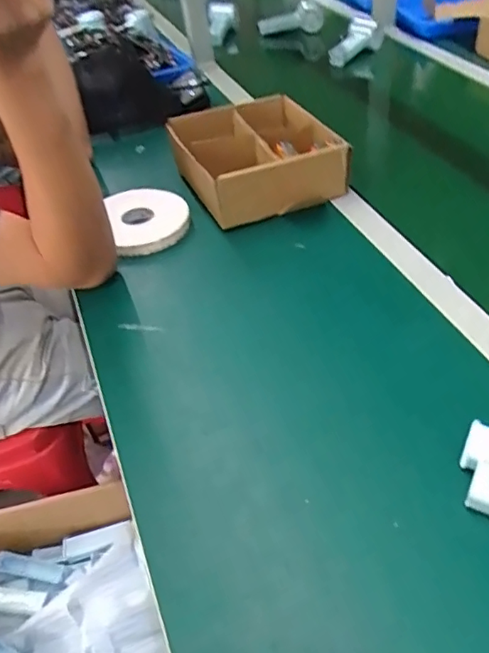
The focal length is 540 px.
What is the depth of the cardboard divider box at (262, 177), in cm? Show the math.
Edge pixels: (183, 178), (340, 137)
Physical size ≈ 22.6 cm
Size in the image = √((340 − 183)² + (178 − 137)²) = 162 px
Distance = focal length × physical size / size in the image = 540 × 22.6 / 162 = 75.3 cm
